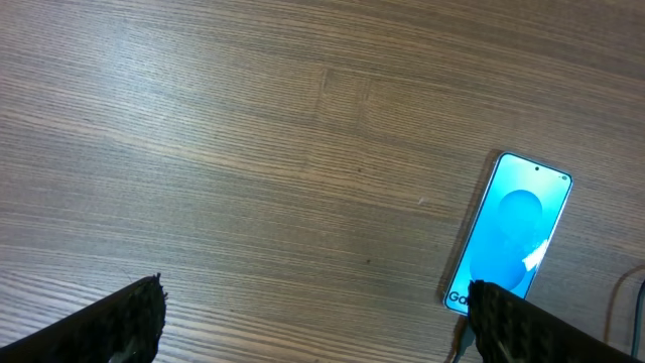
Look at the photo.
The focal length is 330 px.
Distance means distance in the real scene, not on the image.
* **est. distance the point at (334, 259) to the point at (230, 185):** 10.9 centimeters.
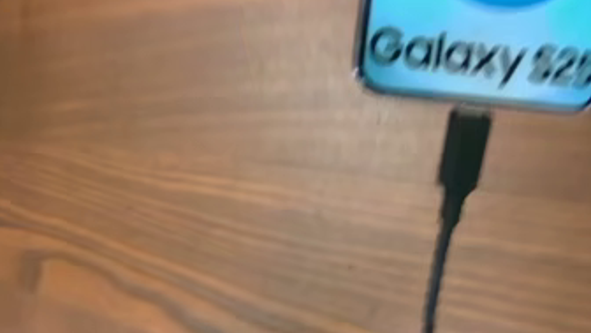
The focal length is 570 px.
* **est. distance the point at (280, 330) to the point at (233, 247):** 7.3 centimeters.
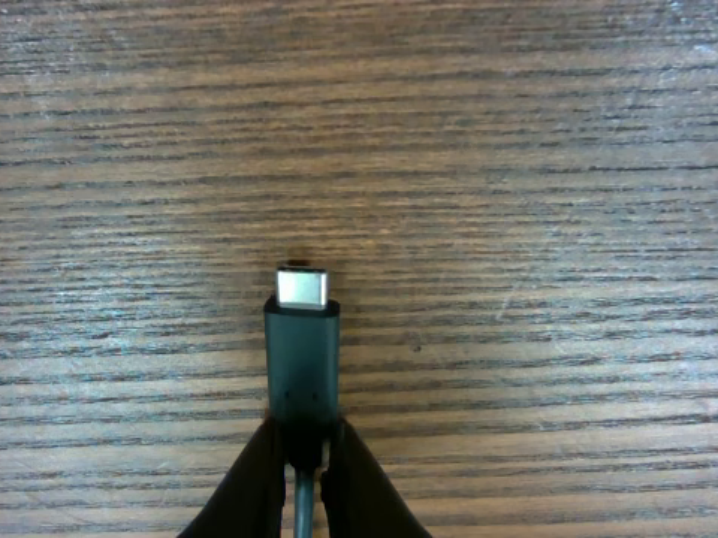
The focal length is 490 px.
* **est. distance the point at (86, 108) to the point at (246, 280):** 3.5 centimeters.
